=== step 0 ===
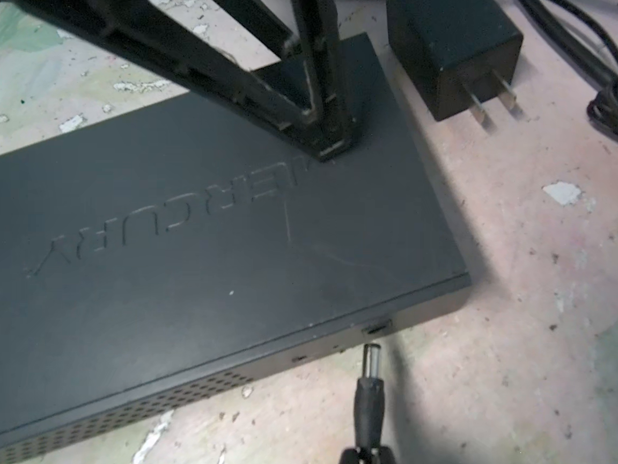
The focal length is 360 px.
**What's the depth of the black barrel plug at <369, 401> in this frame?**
The range from the camera to the black barrel plug at <369, 401> is 0.093 metres.

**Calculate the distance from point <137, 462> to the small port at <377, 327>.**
The 3D distance between point <137, 462> and the small port at <377, 327> comes to 0.089 metres.

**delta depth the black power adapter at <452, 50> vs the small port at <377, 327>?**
Behind the small port at <377, 327>, at a greater camera distance, sits the black power adapter at <452, 50>, by 0.022 metres.

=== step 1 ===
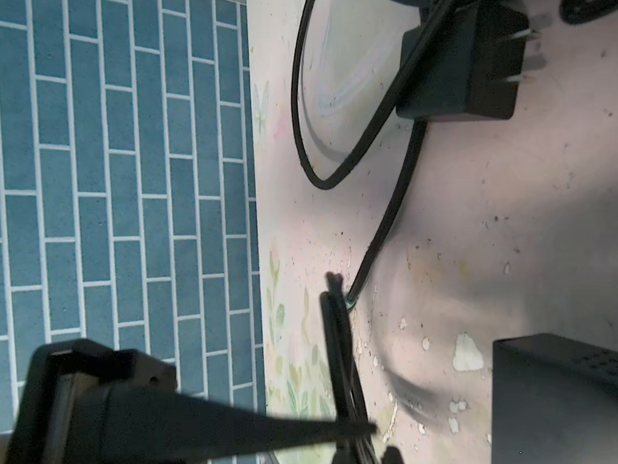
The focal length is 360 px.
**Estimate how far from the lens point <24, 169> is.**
Relative to the camera, point <24, 169> sits at a depth of 0.578 metres.

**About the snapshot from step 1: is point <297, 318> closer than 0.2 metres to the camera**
No

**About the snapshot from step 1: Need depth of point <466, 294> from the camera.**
As far as I can tell, point <466, 294> is 0.160 metres from the camera.

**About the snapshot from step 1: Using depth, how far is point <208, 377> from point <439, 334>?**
From point <208, 377> to point <439, 334> it is 0.545 metres.

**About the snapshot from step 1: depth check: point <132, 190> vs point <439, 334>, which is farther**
Of point <132, 190> and point <439, 334>, the more remote from the camera is point <132, 190>.

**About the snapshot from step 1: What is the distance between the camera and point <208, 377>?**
Looking through the camera, point <208, 377> is about 0.635 metres away.

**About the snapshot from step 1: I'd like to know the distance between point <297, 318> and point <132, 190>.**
As the crow flies, point <297, 318> to point <132, 190> is 0.359 metres.

